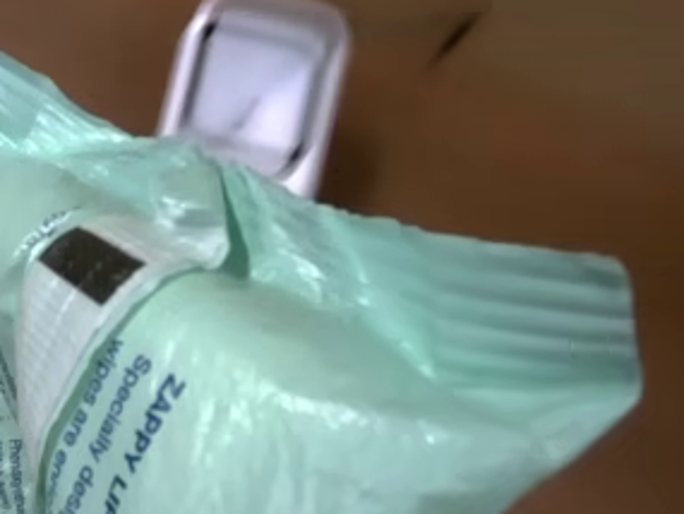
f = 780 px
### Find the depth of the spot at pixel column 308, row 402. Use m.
Its depth is about 0.066 metres.

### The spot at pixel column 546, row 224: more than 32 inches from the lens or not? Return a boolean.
false

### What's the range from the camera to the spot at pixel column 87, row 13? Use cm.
Close to 51.9 centimetres.

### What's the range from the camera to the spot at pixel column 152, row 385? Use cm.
6.7 centimetres.

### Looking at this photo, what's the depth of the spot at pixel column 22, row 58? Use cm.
Roughly 49.4 centimetres from the viewpoint.

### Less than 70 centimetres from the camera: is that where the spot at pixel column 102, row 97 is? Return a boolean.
true

